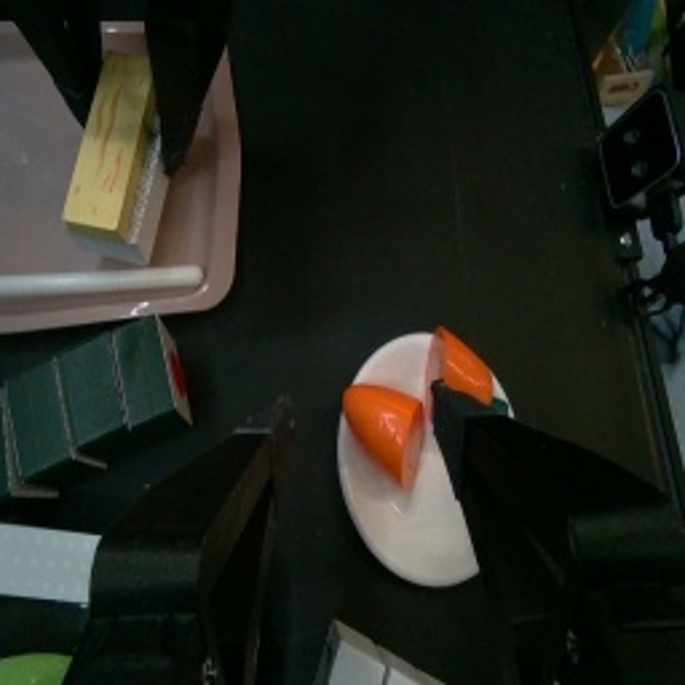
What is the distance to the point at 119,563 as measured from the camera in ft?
0.23

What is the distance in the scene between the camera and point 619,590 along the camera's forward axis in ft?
0.23

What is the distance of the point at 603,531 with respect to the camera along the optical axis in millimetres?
71
